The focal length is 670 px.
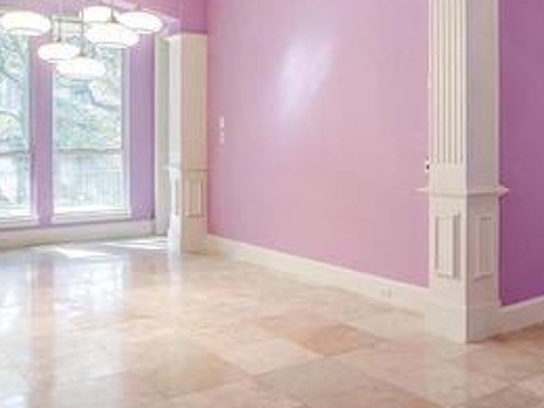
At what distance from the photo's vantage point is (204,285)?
237 inches

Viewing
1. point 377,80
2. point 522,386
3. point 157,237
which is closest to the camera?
point 522,386

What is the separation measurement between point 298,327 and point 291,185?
189 centimetres

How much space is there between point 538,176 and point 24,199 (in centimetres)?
608

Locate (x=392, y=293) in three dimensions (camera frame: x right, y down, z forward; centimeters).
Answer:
(93, 67, 512)

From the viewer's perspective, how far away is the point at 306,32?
5874mm

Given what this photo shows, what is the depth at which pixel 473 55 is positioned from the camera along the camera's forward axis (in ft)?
13.0

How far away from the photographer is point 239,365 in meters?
4.00

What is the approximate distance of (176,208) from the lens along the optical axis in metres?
7.71

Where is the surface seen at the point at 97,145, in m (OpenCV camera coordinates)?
(-2.11, -0.77, 8.70)

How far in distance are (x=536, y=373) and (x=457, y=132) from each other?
1.46 m

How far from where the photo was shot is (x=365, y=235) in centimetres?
539

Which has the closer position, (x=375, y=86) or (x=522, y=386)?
(x=522, y=386)

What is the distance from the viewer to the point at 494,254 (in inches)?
166

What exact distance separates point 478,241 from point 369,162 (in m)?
1.37

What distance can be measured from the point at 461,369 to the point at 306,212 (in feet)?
8.62

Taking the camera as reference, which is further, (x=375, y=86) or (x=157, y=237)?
(x=157, y=237)

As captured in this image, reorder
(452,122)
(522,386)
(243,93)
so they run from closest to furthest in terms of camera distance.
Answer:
(522,386)
(452,122)
(243,93)

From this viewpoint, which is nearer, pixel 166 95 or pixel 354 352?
pixel 354 352

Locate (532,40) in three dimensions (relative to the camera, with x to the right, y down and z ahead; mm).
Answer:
(1787, -1111, 4276)

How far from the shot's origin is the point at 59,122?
8399mm

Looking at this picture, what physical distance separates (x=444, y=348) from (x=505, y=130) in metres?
1.43

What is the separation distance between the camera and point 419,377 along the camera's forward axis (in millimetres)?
3647
